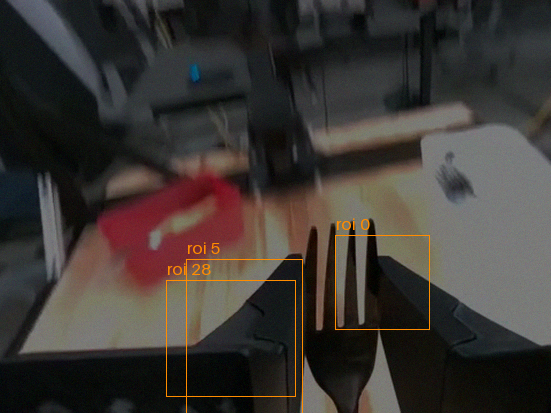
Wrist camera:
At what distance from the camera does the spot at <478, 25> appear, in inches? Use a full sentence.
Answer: The z-distance from the camera to the spot at <478, 25> is 120.2 inches.
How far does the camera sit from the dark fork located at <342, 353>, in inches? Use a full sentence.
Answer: The dark fork located at <342, 353> has a depth from the camera of 3.8 inches.
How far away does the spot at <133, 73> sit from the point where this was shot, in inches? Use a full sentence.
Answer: The distance between the camera and the spot at <133, 73> comes out to 82.7 inches.
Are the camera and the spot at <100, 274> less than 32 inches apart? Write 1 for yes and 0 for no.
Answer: 1
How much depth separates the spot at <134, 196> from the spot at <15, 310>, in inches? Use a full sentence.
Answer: The spot at <15, 310> is farther from the camera than the spot at <134, 196> by 40.4 inches.
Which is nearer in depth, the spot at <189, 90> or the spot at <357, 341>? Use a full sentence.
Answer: Comparing the spot at <189, 90> with the spot at <357, 341>, the nearer to the camera is the spot at <357, 341>.
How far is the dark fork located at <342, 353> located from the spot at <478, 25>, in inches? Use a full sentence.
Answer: The estimated distance from the spot at <478, 25> to the dark fork located at <342, 353> is 149.6 inches.
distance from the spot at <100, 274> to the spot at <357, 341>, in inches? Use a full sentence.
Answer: The distance separating the spot at <100, 274> and the spot at <357, 341> is roughly 22.1 inches.
